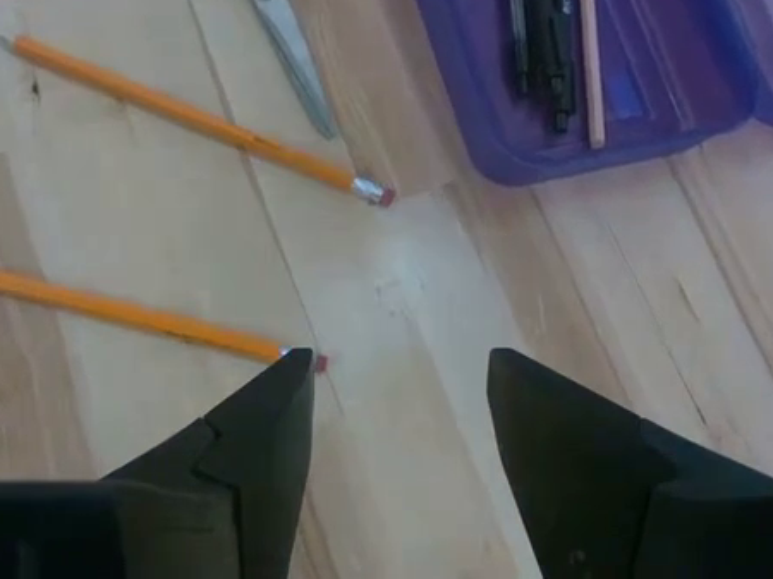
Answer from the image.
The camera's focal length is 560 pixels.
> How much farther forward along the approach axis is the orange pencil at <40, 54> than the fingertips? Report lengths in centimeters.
That'd be 16.2 cm.
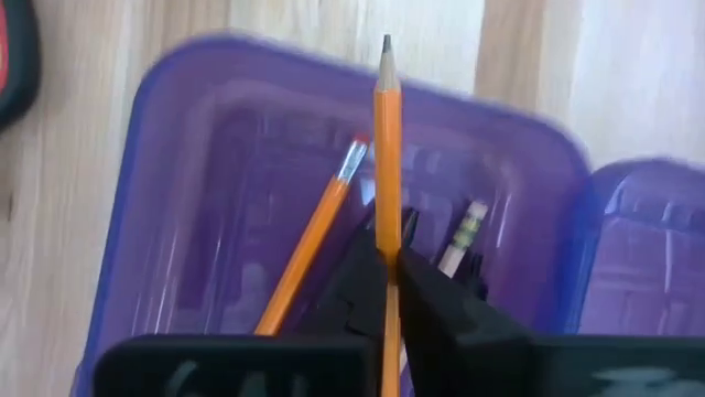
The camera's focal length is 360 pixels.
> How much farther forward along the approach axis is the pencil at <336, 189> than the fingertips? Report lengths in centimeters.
That'd be 2.8 cm.
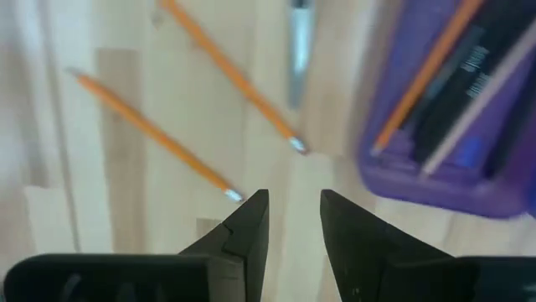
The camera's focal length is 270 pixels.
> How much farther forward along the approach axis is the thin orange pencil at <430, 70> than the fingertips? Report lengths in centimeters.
That'd be 12.0 cm.
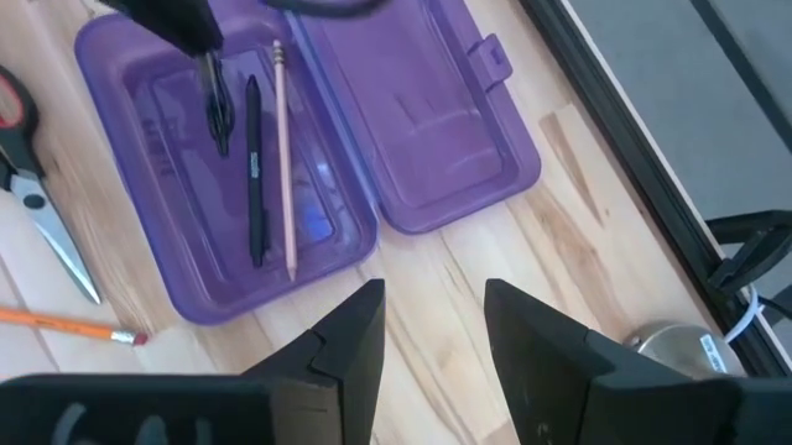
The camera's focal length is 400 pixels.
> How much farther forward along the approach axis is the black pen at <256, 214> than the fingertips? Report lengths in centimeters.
That'd be 17.3 cm.
